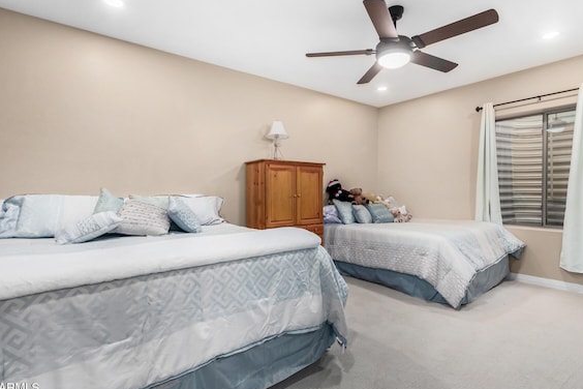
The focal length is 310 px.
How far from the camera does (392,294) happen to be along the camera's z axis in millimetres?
3330

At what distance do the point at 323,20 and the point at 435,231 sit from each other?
2391 millimetres

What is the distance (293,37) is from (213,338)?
268 cm

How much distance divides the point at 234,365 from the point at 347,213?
2.95 m

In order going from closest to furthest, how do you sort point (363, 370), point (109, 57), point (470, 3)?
point (363, 370), point (470, 3), point (109, 57)

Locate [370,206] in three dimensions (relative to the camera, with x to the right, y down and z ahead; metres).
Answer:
(1.13, 0.17, 4.44)

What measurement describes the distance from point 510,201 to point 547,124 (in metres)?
1.02

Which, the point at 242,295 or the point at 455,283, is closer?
the point at 242,295

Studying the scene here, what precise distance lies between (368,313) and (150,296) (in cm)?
203

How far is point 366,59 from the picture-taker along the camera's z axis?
3468 millimetres

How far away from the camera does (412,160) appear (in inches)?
195

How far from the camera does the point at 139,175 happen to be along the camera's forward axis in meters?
3.18

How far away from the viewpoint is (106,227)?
2.11 meters

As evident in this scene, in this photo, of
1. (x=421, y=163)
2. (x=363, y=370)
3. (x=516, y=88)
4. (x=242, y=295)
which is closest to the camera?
(x=242, y=295)

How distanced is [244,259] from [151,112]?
7.65ft

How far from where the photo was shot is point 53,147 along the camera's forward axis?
2769mm

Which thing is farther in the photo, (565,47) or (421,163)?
(421,163)

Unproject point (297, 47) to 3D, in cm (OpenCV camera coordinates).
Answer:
(6, -151, 318)

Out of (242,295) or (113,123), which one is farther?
(113,123)

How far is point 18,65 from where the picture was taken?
8.61 feet

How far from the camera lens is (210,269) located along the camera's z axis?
153 centimetres

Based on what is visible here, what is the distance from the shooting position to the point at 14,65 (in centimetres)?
261

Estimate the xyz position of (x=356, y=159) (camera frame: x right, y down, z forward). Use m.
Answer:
(1.08, -0.58, 5.17)
